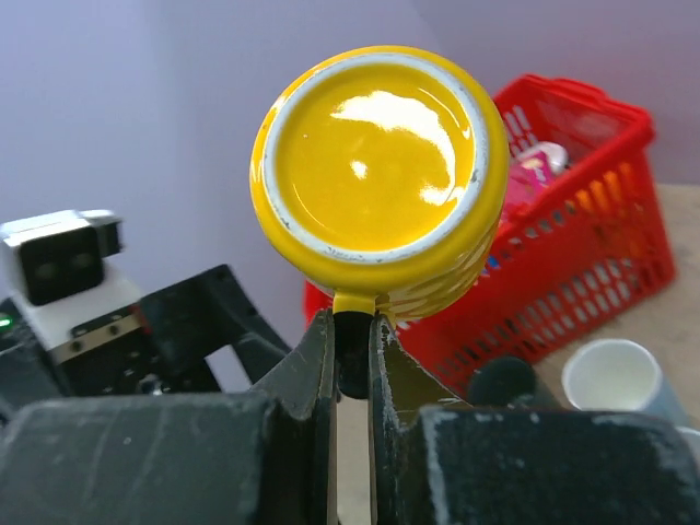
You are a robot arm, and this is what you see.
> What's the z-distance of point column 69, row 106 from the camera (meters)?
0.604 m.
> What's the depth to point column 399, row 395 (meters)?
0.077 m.
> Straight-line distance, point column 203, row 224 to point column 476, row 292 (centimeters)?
45.2 cm.
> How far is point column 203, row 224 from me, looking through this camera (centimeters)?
70.3 cm.
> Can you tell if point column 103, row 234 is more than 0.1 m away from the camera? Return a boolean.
True
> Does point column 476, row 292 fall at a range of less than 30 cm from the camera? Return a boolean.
False
